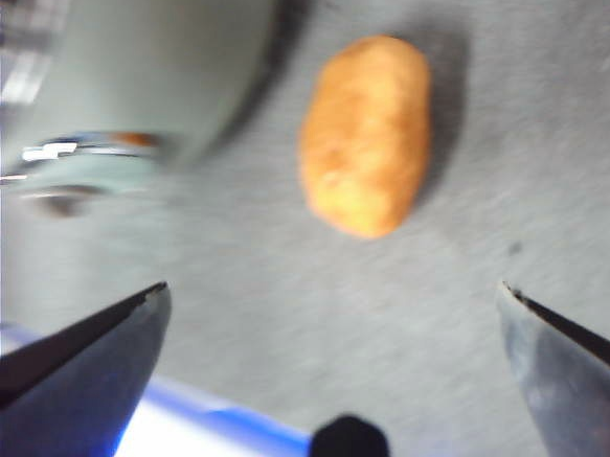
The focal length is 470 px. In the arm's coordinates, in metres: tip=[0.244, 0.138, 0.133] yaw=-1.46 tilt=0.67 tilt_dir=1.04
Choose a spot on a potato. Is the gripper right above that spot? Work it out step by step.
Potato: at (366, 136)
Where the gripper would land: (342, 295)
Offset right in the image ≈ -0.033 m, ignoring height (the point only appears right of the landing spot because of the viewpoint)
Offset up in the image ≈ 0.058 m
Image right, in the arm's axes = (cos(yaw), sin(yaw)) = (cos(-1.46), sin(-1.46)) = (0.111, -0.994)
Image up, in the arm's axes = (-sin(yaw), cos(yaw)) = (0.994, 0.111)
Move = offset right × image right + offset up × image up = -0.033 × (0.111, -0.994) + 0.058 × (0.994, 0.111) = (0.054, 0.039) m
Goal = tip + move = (0.244, 0.138) + (0.054, 0.039) = (0.298, 0.177) m
Distance to move = √(0.054² + 0.039²) = 0.067 m
Lined up (within 0.02 m)? 0.067 ≥ 0.02, so no
